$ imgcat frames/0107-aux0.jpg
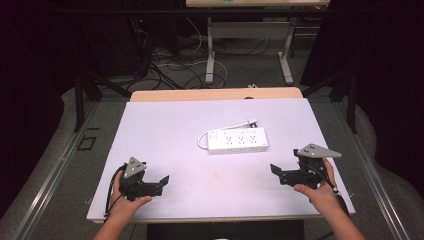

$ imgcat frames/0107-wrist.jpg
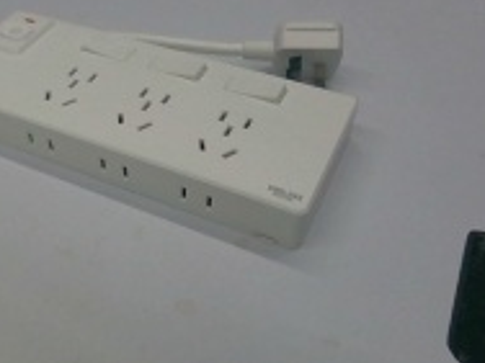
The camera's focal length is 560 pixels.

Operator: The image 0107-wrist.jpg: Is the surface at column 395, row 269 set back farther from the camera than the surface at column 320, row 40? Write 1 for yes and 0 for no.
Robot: 0
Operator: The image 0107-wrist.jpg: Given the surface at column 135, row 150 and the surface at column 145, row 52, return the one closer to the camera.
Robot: the surface at column 135, row 150
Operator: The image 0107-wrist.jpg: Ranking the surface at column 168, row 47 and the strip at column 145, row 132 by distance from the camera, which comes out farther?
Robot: That would be the surface at column 168, row 47.
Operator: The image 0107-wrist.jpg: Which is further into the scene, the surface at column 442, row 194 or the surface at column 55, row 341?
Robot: The surface at column 442, row 194 sits farther back.
